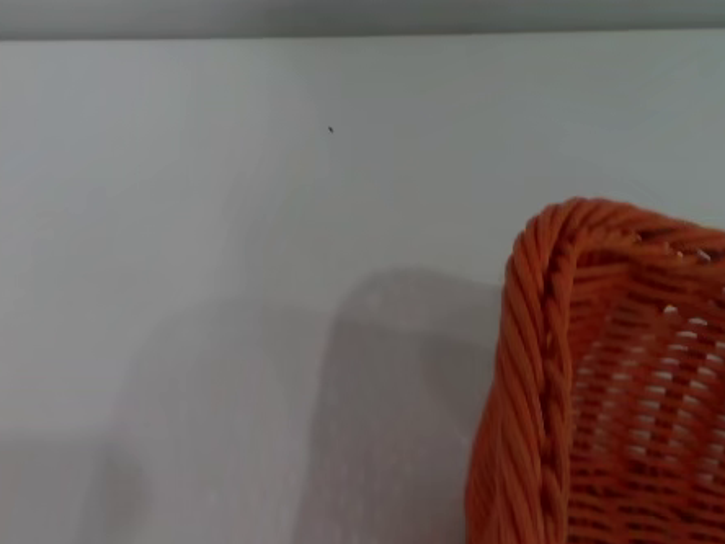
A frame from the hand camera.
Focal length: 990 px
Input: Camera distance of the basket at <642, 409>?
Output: 32.5 centimeters.
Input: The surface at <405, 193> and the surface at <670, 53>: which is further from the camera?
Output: The surface at <670, 53>.
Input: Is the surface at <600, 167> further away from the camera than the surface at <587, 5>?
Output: No.
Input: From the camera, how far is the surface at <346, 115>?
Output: 41.7 centimeters.
